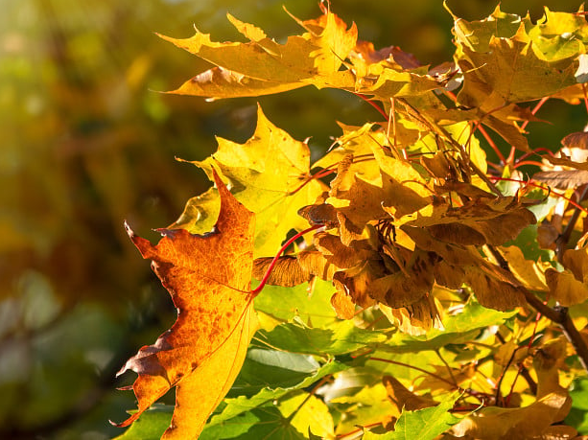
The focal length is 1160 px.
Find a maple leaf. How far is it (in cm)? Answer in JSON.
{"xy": [303, 63], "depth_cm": 46.6}
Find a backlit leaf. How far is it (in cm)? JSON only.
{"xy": [258, 185], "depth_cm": 53.4}
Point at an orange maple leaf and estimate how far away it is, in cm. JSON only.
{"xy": [199, 316], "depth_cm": 44.7}
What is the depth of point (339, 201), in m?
0.455
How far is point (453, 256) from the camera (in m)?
0.452
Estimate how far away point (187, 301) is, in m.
0.443
